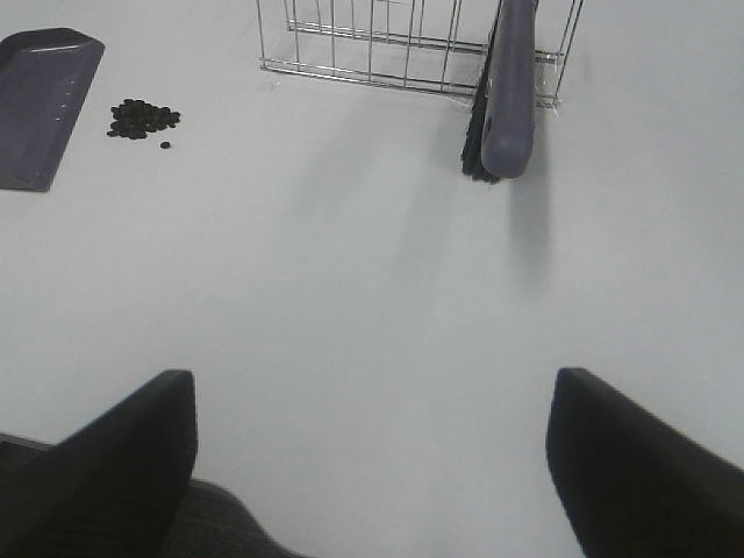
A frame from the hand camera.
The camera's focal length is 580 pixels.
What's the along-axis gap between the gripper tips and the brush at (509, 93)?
~25.0 centimeters

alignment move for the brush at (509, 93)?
8.5 centimeters to the right, then 4.1 centimeters up

